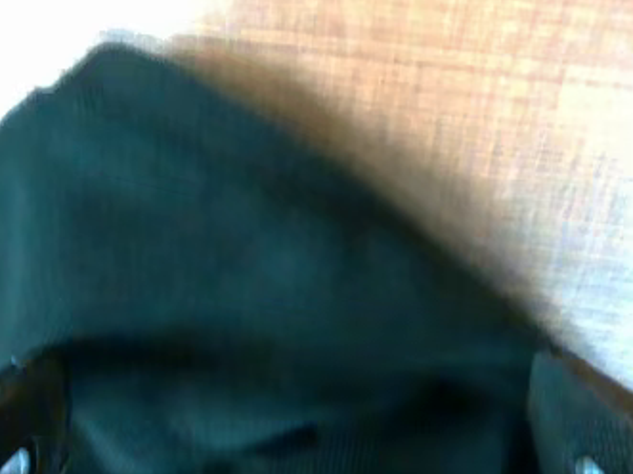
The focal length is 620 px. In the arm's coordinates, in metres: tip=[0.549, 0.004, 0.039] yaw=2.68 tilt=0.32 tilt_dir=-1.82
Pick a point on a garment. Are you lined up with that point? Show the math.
Garment: pixel (299, 356)
Spot straight below the gripper: (320, 315)
Gap right in the image ≈ -0.004 m
Gap up in the image ≈ -0.009 m
Image right, in the arm's axes = (cos(yaw), sin(yaw)) = (cos(2.68), sin(2.68)) = (-0.895, 0.445)
Image up, in the arm's axes = (-sin(yaw), cos(yaw)) = (-0.445, -0.895)
Move = gap right * image right + gap up * image up = -0.004 * (-0.895, 0.445) + (-0.009) * (-0.445, -0.895) = (0.008, 0.006) m
Target = tip + move = (0.549, 0.004) + (0.008, 0.006) = (0.557, 0.010) m
Length of the move = sqrt(0.008^2 + 0.006^2) = 0.010 m
Lined up (within 0.02 m)? 0.010 < 0.02, so yes
